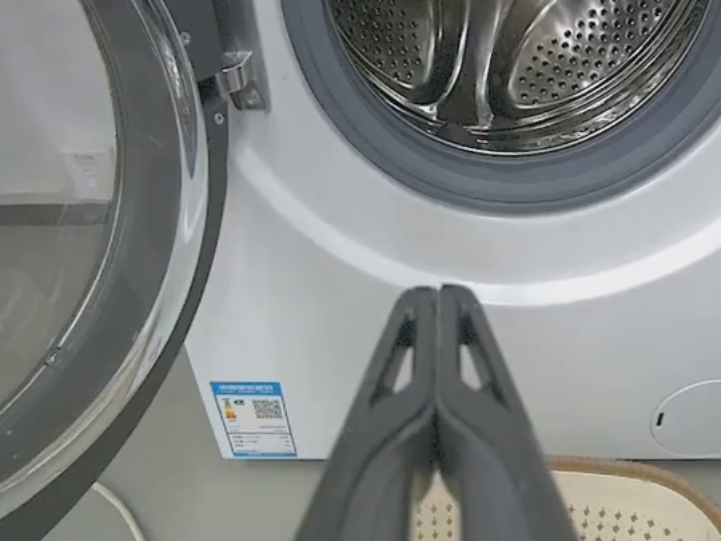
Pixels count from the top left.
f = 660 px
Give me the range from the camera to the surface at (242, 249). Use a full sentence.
The surface at (242, 249) appears at a camera distance of 0.553 metres.

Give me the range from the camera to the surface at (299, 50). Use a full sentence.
The surface at (299, 50) appears at a camera distance of 0.472 metres.

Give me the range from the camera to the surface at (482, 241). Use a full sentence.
The surface at (482, 241) appears at a camera distance of 0.537 metres.

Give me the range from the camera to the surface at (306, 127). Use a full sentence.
The surface at (306, 127) appears at a camera distance of 0.505 metres.

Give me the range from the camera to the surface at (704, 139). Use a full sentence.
The surface at (704, 139) appears at a camera distance of 0.462 metres.

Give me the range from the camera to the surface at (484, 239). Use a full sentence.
The surface at (484, 239) appears at a camera distance of 0.535 metres.

